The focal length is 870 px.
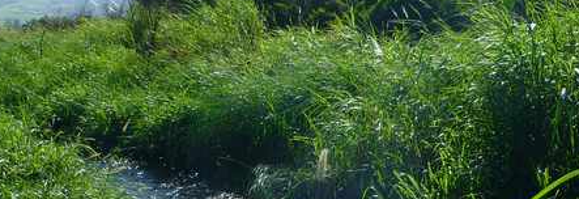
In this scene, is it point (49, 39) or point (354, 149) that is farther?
point (49, 39)

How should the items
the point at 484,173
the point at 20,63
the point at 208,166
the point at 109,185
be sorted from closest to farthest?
the point at 484,173 < the point at 109,185 < the point at 208,166 < the point at 20,63

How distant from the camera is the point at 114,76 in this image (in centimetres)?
1067

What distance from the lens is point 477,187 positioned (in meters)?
5.27

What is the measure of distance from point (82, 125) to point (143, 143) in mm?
1067

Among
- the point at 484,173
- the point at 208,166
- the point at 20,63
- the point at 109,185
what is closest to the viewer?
the point at 484,173

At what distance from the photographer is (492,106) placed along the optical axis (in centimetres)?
543

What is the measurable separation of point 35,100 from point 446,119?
5995 millimetres

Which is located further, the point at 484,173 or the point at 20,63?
the point at 20,63

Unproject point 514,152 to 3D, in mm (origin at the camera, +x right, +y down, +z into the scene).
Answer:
(1345, 321, 5324)

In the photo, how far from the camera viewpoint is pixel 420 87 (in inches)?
242

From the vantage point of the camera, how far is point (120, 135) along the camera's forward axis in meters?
8.81

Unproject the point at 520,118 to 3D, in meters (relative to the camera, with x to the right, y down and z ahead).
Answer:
(1.37, 0.12, 5.30)

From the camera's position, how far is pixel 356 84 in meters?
7.18

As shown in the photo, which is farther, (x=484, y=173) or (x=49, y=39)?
(x=49, y=39)

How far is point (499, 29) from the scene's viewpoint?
5.92 m

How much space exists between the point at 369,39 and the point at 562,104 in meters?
2.77

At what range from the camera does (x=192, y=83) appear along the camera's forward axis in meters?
9.06

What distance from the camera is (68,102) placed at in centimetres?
972

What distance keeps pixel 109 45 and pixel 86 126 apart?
3.67 m

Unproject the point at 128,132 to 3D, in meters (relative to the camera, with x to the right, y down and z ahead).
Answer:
(-1.65, 0.34, 8.80)

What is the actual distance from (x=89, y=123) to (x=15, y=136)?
2.03 meters

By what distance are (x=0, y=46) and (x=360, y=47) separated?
26.3 ft
